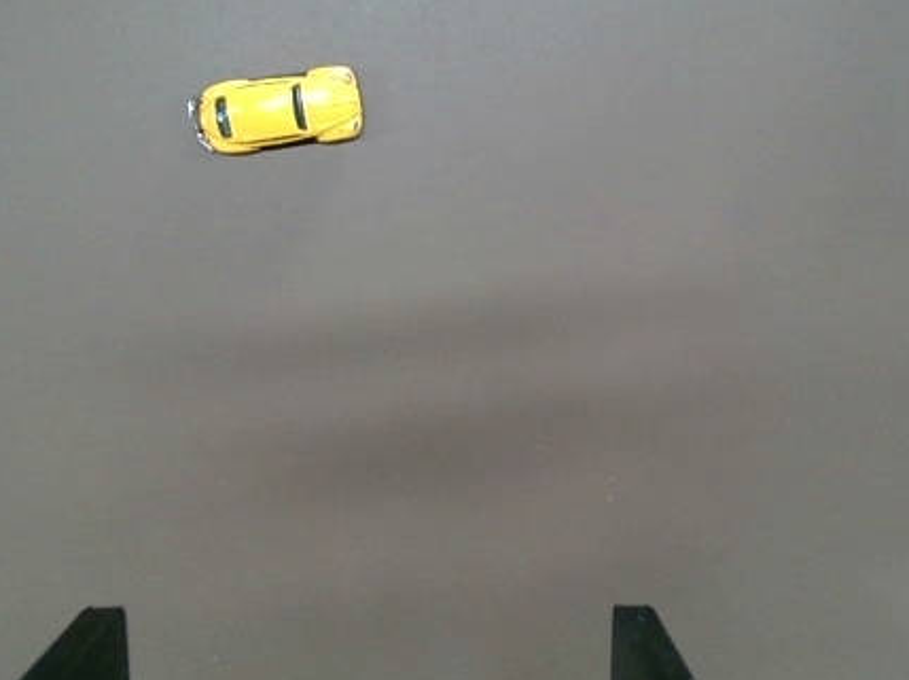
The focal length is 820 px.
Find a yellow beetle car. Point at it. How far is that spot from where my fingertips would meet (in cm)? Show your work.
Where the fingertips would meet: pixel (372, 618), depth: about 16.4 cm
Yellow beetle car: pixel (240, 117), depth: about 52.4 cm
Ahead = object depth - fingertip depth = 52.4 - 16.4 = 36.0 cm
Right of the fingertips: about -10.7 cm
Down from the fingertips: about -18.4 cm
Distance = sqrt(ahead^2 + right^2 + down^2) = sqrt(36.0^2 + (-10.7)^2 + (-18.4)^2) = 41.8 cm
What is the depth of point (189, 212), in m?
0.57
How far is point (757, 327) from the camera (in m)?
0.59
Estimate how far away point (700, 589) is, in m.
0.64
